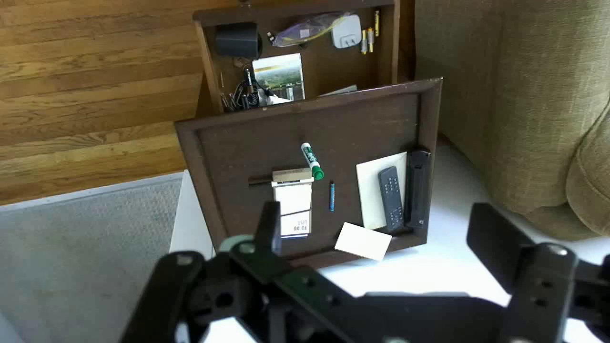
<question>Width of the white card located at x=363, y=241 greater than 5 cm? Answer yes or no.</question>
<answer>Yes</answer>
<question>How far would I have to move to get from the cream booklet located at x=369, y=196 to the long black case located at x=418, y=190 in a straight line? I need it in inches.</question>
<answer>4.2 in</answer>
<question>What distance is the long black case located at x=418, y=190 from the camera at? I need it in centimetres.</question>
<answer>77.2 cm</answer>
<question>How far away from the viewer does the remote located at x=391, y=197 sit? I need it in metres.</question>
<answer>0.777 m</answer>
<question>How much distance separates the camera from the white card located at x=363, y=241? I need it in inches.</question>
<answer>33.6 in</answer>
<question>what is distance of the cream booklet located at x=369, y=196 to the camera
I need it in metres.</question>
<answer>0.796 m</answer>
